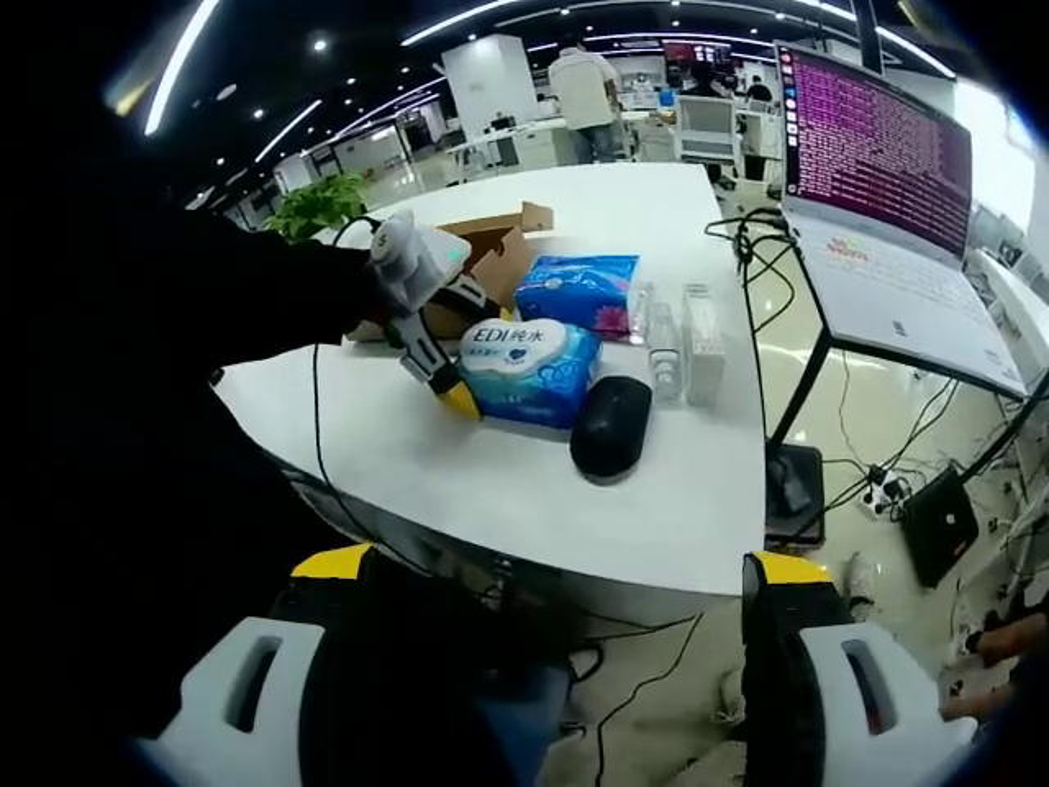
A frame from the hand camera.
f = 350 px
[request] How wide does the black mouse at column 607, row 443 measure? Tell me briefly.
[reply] My estimate is 5.5 centimeters.
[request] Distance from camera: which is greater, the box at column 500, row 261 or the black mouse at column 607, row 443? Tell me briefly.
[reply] The box, it's more distant.
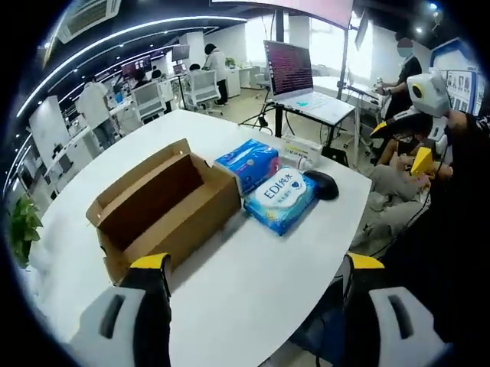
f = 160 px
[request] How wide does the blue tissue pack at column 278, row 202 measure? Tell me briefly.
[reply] My estimate is 13.0 centimeters.
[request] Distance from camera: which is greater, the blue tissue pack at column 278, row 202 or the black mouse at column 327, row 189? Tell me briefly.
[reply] The black mouse, it's more distant.
